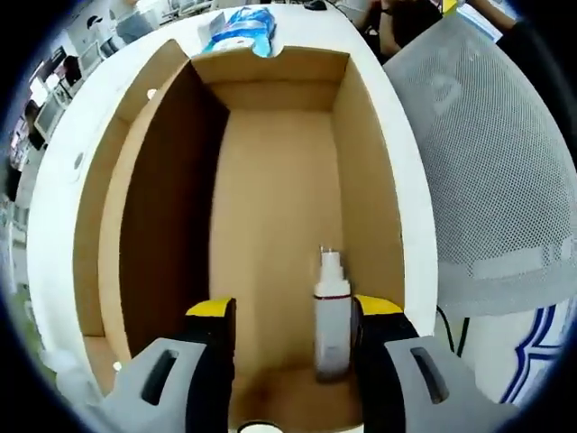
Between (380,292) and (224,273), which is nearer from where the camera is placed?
(380,292)

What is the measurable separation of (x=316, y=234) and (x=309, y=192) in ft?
0.130

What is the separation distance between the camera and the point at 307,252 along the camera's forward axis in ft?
0.545

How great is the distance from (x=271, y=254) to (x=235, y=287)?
0.145 ft

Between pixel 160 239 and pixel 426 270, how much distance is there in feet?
0.846

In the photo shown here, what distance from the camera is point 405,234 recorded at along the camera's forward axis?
18.0 cm

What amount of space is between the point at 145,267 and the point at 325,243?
14.7 cm

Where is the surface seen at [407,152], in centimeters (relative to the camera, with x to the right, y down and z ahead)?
(14.4, -7.9, 20.6)

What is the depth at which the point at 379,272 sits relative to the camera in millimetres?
104

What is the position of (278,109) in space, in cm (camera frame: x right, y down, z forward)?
(-2.0, -12.3, 19.9)

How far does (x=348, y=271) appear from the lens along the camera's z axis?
15.7 centimetres

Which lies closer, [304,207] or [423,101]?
[304,207]

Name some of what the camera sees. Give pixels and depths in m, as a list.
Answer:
- narrow cap (332, 269): 0.140 m
- open brown cardboard shoe box (279, 180): 0.179 m

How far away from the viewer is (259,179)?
178 millimetres

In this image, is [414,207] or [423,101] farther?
[423,101]

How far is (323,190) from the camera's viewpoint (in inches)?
7.12

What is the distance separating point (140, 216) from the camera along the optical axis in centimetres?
9.1

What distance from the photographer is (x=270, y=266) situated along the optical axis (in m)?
0.161
